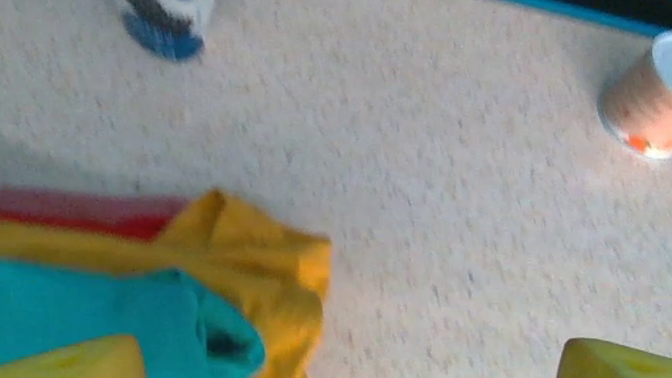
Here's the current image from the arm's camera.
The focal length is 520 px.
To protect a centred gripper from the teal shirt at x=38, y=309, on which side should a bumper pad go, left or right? left
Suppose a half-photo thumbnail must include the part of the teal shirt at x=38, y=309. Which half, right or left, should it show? left
